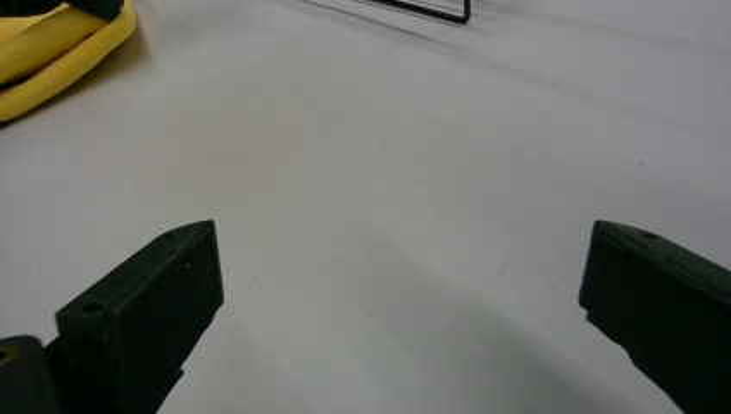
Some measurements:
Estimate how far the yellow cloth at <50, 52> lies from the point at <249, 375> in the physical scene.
Looks like 33.0 cm.
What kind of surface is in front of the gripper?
A smooth, plain whitish-grey surface
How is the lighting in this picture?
Rather dim, with soft shadows
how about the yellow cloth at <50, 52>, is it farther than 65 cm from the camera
no
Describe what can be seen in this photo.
A mostly empty, pale surface fills the view, with the two dark jaws of a gripper open at the lower left and lower right. Something yellow with rounded folds and a black part sits in the upper left corner. Part of a thin black frame shows at the top edge.
